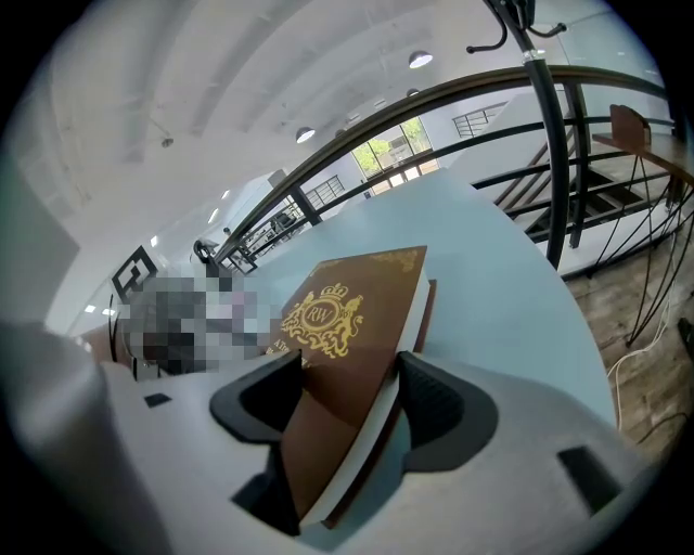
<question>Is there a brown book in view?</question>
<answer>yes</answer>
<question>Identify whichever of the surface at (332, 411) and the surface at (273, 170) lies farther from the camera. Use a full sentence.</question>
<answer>Out of the surface at (332, 411) and the surface at (273, 170), the one further from the camera is the surface at (273, 170).</answer>
